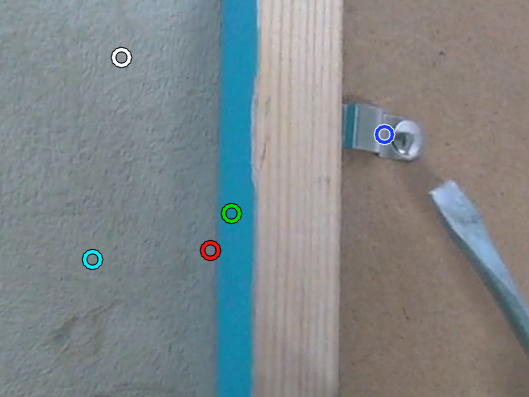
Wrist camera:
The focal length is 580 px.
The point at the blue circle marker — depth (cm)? The point at the blue circle marker sits about 10.2 cm away.
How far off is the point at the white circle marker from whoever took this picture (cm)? Maybe 10.0 cm.
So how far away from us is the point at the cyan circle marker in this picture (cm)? About 9.5 cm.
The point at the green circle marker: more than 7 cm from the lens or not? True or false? true
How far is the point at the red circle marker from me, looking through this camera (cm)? It's about 10.2 cm away.
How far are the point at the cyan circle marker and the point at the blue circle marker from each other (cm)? Roughly 5.3 cm.
